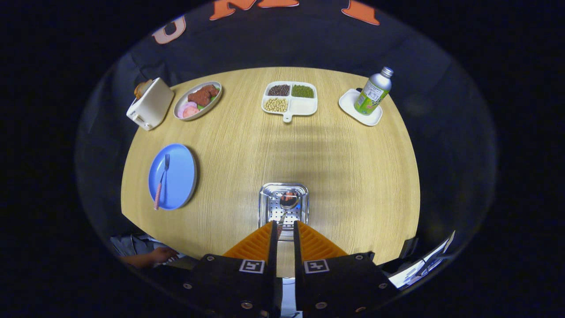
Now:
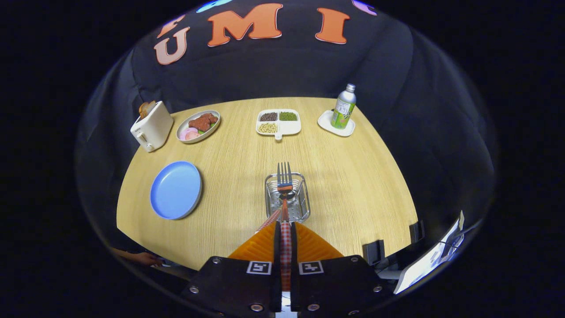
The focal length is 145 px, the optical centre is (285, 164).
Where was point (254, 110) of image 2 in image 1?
[262, 81]
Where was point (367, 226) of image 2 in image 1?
[366, 236]
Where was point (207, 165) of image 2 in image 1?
[204, 148]
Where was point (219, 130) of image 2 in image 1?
[219, 104]
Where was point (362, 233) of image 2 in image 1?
[358, 243]
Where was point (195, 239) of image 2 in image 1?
[192, 228]
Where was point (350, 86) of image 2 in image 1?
[387, 71]
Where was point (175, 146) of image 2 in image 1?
[173, 123]
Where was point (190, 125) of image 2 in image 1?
[189, 99]
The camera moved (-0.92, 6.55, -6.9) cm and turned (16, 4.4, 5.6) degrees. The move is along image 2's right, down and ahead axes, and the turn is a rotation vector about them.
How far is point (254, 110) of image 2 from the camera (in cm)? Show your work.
In image 1: (262, 81)
Lens distortion: too large to triangulate
Depth ≈ 58.0 cm
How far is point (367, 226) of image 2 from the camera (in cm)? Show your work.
In image 1: (366, 236)
Lens distortion: too large to triangulate
Depth ≈ 29.7 cm
